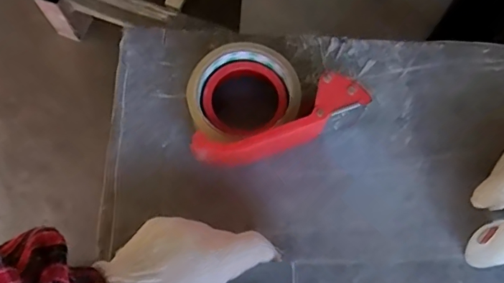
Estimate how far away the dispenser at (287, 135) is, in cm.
41.1
